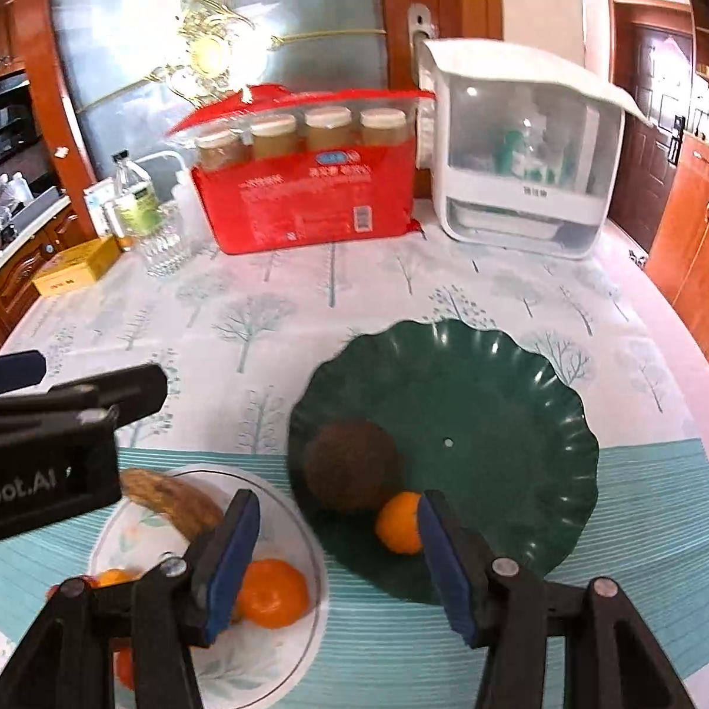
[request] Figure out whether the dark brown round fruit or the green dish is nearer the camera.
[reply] The closer one is the dark brown round fruit.
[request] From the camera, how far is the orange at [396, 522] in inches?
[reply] About 8 inches from the camera.
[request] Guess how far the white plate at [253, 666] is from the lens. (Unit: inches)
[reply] It's roughly 7 inches from the lens.
